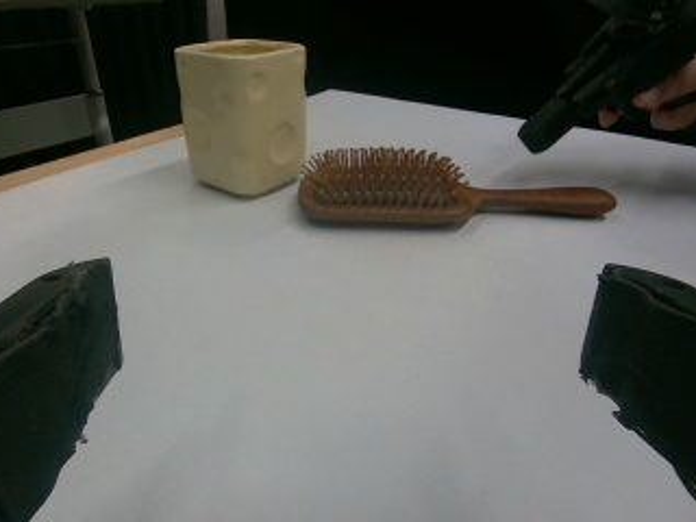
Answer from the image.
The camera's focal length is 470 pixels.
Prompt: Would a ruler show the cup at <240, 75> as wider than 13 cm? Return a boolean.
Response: False

